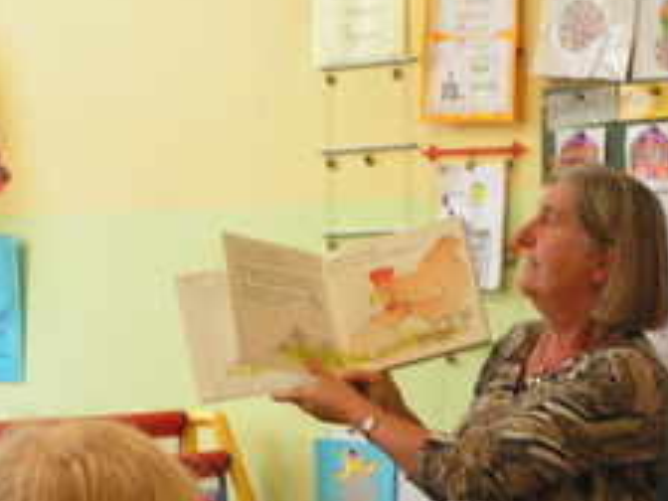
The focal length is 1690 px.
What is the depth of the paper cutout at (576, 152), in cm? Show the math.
Endpoints: (546, 157), (605, 157)
Real span ≈ 11.2 cm
Apparent span = 605 − 546 = 59 px
Depth = focal length × real span / apparent span = 1690 × 11.2 / 59 = 320.8 cm
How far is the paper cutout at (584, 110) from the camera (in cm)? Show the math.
Endpoints: (542, 109), (617, 101)
Real span ≈ 14.3 cm
Apparent span = √((617 − 542)² + (109 − 101)²) = 75 px
Depth = focal length × real span / apparent span = 1690 × 14.3 / 75 = 322.2 cm
